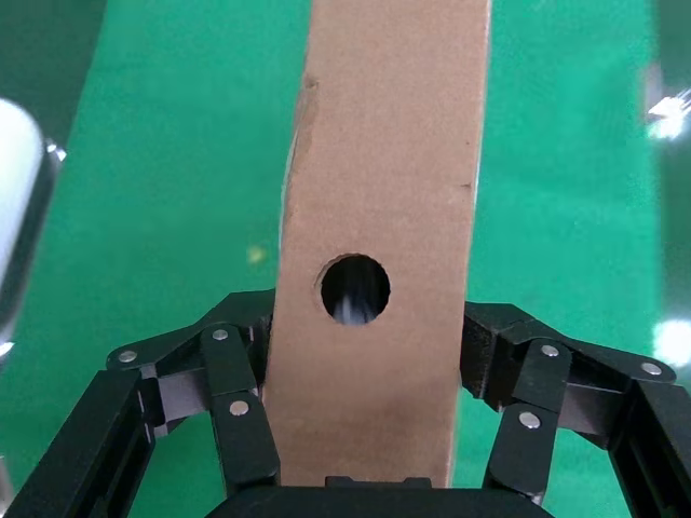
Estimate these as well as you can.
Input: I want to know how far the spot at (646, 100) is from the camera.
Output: About 53 cm.
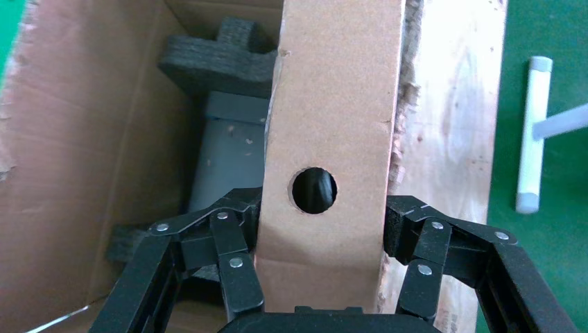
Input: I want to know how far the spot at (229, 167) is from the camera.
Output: About 44 cm.
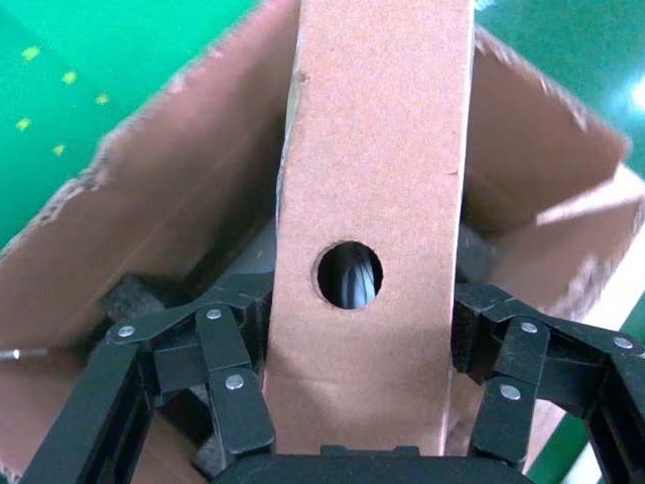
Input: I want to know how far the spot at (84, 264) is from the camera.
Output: About 34 cm.
